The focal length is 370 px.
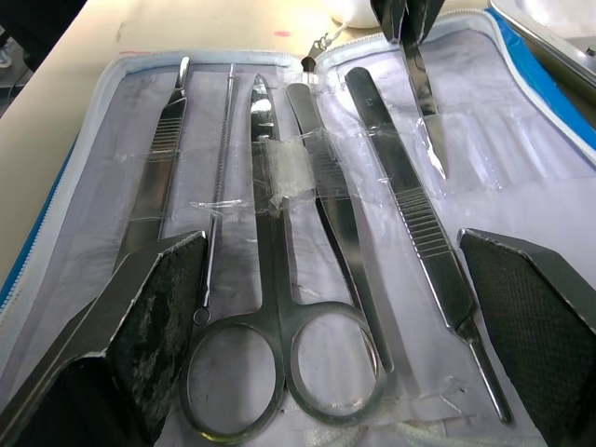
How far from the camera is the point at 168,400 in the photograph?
0.241 ft

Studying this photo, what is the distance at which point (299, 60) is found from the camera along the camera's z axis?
163mm

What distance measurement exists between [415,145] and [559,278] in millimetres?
69

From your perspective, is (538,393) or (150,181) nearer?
(538,393)

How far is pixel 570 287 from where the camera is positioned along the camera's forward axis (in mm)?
63

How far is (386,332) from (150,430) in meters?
0.054

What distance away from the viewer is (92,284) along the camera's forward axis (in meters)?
0.096

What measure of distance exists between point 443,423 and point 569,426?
0.073 ft

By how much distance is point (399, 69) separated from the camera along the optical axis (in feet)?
0.483

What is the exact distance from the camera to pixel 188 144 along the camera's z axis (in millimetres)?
129

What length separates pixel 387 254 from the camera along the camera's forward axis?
0.326ft

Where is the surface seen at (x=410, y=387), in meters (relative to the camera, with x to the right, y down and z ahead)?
(0.025, 0.037, 0.080)

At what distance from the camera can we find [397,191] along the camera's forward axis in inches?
4.35

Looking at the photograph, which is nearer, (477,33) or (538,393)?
(538,393)

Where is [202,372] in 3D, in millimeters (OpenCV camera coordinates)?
(-22, 36, 84)

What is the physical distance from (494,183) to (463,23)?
88 mm

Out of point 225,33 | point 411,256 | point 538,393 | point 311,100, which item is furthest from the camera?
point 225,33
